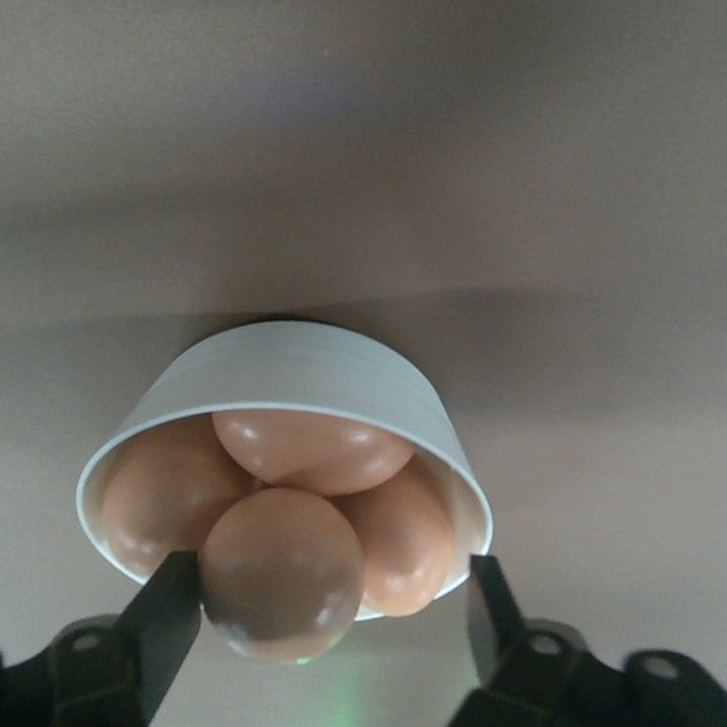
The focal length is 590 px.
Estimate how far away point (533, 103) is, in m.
0.134
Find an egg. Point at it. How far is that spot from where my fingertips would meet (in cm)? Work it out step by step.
Where the fingertips would meet: at (338, 578), depth ≈ 16.4 cm
Egg: at (324, 454), depth ≈ 15.3 cm
Ahead = object depth - fingertip depth = 15.3 - 16.4 = -1.1 cm
Right of the fingertips ≈ -0.3 cm
Down from the fingertips ≈ -3.6 cm
Total distance = sqrt(ahead^2 + right^2 + down^2) = sqrt((-1.1)^2 + (-0.3)^2 + (-3.6)^2) = 3.8 cm
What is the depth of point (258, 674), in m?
0.381
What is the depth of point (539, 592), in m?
0.300
